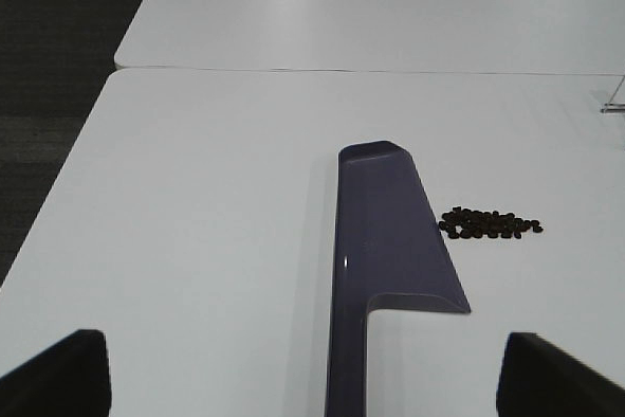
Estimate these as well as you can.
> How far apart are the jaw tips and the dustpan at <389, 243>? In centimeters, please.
36.6 centimeters.
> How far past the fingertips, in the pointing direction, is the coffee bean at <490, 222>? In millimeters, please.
370 millimeters.
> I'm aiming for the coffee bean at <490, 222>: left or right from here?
Right.
